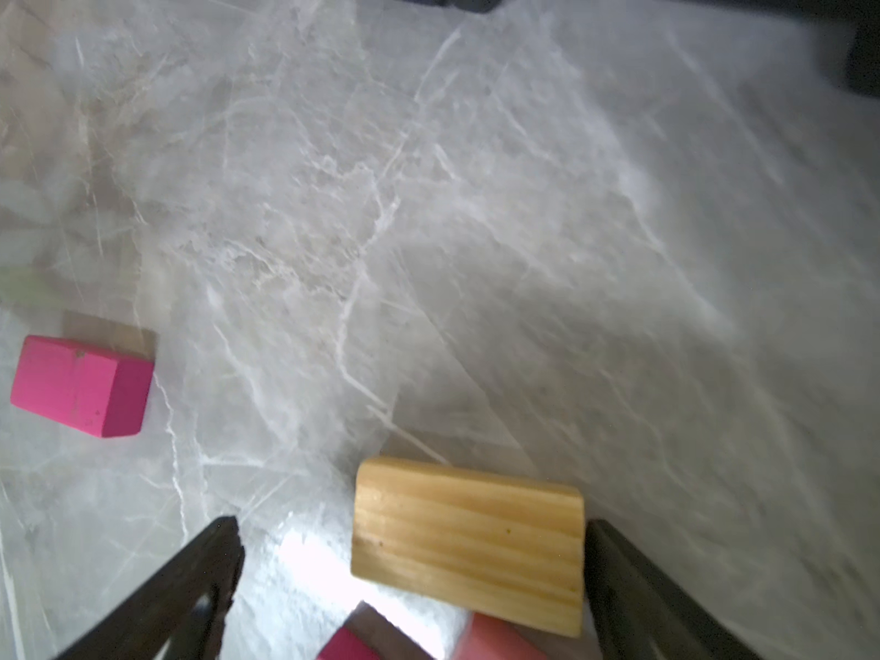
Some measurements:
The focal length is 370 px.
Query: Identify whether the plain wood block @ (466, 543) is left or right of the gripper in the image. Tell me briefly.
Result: The plain wood block @ (466, 543)? right.
